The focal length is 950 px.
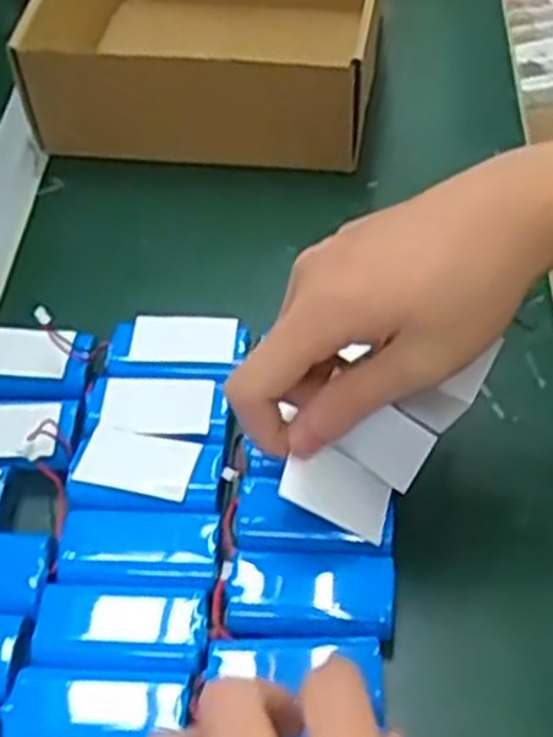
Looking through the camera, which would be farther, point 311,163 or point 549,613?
point 311,163

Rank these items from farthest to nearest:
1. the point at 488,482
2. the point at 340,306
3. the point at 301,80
1. the point at 301,80
2. the point at 488,482
3. the point at 340,306

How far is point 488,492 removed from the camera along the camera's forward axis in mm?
430

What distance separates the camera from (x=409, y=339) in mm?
352

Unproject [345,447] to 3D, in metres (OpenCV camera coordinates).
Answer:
(0.029, 0.033, 0.390)

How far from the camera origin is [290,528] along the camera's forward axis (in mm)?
397

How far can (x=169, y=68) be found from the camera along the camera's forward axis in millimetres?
548

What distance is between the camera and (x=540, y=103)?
1.309m

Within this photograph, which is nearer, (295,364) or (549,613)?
(295,364)

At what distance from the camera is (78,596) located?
382mm

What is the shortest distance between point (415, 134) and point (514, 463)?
284 mm

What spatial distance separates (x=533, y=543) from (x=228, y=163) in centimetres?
30.0

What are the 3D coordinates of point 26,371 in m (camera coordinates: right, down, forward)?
(-0.118, 0.002, 0.457)

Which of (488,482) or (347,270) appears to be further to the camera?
(488,482)

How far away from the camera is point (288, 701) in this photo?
0.261 metres

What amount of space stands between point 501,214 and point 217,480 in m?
0.165

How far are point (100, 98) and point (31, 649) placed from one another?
0.334m

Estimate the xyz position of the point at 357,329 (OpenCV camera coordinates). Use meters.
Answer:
(0.030, -0.014, 0.350)

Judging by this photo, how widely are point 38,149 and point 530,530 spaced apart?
37.9 centimetres

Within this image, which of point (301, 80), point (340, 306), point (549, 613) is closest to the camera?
point (340, 306)

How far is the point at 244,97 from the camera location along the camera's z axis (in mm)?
553

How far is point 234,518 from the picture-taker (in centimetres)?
40.7

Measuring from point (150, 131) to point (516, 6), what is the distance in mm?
1053
